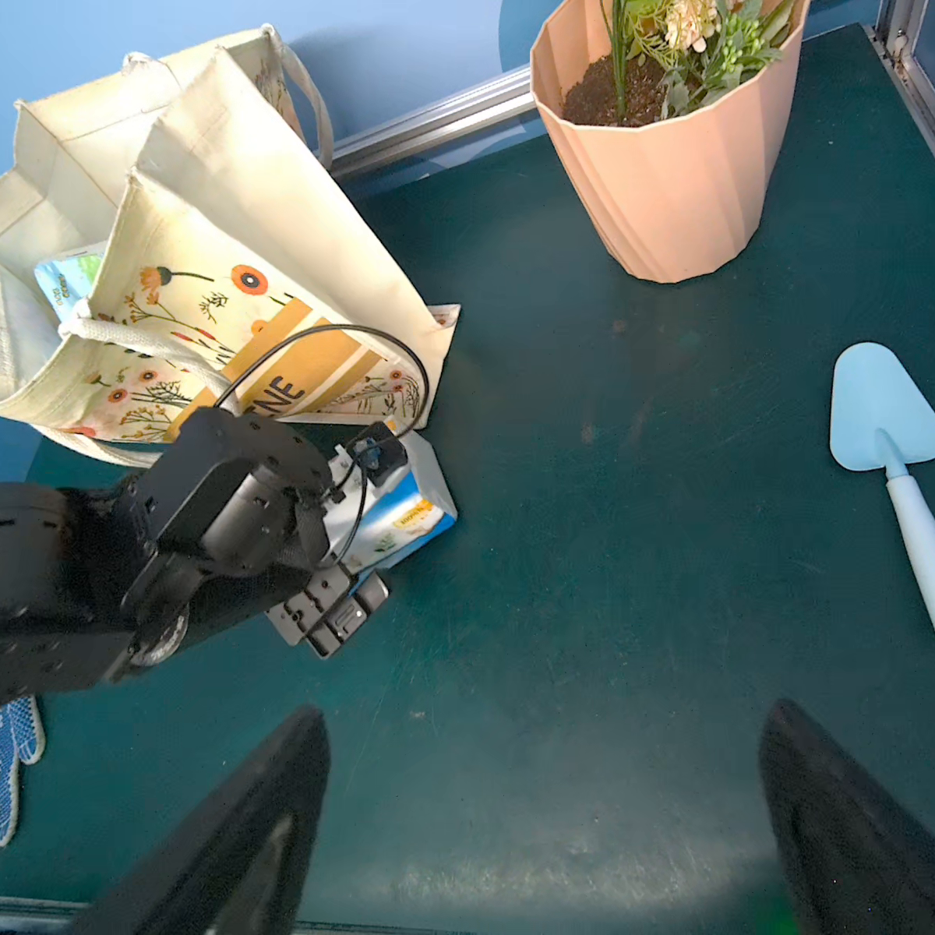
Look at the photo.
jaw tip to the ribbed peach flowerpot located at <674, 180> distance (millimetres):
380
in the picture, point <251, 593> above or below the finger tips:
above
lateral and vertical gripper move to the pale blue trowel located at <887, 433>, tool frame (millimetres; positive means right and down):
258, 79
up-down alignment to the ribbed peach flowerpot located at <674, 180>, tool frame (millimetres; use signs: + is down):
-77
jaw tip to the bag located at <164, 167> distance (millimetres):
415
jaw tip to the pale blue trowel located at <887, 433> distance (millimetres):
394
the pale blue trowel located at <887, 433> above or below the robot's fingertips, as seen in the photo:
above
